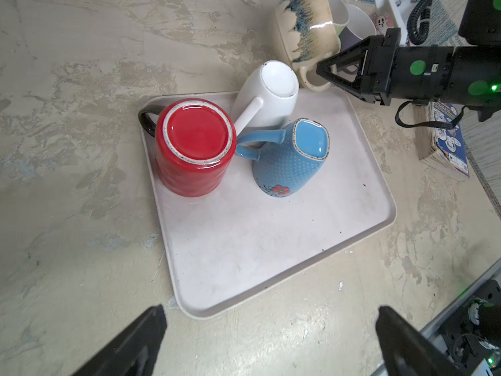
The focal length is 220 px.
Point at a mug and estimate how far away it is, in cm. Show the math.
Pixel: (304, 22)
Opposite edges: (274, 49), (337, 31)
Apparent size = sqrt((337 - 274)^2 + (49 - 31)^2) = 66 px
True size ≈ 10.1 cm
Distance = focal length * true size / apparent size = 220 * 10.1 / 66 = 33.7 cm
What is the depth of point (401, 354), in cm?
7.5
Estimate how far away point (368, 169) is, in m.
0.412
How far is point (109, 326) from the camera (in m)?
0.223
